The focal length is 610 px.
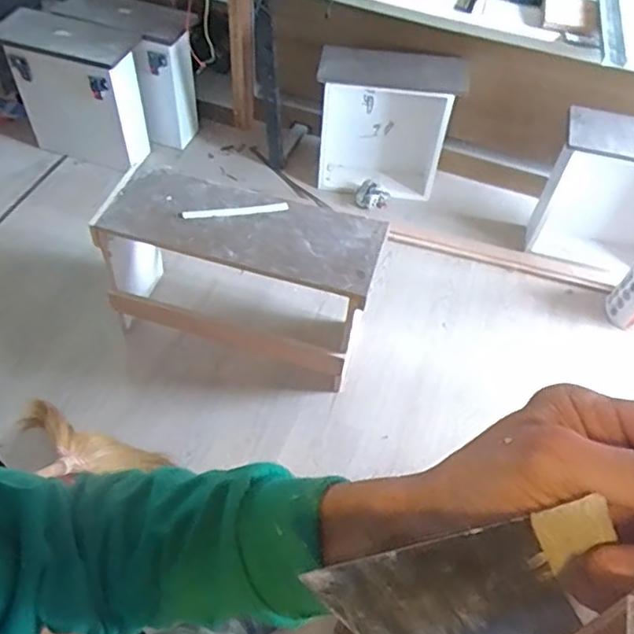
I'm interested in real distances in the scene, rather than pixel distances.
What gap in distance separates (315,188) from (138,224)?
3.488 feet

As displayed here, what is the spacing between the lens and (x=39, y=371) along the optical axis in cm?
181.0

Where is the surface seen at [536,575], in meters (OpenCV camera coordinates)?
(0.078, 0.092, 0.218)

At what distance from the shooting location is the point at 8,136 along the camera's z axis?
2.464 m

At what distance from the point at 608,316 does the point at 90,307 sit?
65.41 inches

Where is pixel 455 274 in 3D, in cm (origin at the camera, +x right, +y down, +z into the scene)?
(47.1, -14.3, 208.1)

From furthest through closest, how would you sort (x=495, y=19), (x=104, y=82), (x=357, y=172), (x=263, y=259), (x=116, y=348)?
(x=357, y=172), (x=104, y=82), (x=116, y=348), (x=495, y=19), (x=263, y=259)

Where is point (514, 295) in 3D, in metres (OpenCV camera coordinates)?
(0.651, -0.072, 2.028)

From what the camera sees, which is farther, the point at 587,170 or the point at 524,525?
the point at 587,170

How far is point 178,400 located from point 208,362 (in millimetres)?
144

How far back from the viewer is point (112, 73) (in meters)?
2.049

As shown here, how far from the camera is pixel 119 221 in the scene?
4.935 feet

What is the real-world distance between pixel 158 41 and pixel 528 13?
4.167ft

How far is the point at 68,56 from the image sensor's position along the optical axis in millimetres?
1976

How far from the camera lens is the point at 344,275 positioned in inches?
56.88

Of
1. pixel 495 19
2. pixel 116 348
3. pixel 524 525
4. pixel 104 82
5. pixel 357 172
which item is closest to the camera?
pixel 524 525

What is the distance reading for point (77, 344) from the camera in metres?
1.842

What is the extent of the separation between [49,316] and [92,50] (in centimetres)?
88.6

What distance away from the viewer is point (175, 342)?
181.8 cm

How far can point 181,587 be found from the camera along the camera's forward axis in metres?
0.297

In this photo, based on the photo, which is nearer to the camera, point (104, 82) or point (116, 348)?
point (116, 348)

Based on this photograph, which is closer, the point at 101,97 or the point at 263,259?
the point at 263,259

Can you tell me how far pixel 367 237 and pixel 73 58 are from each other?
48.09 inches
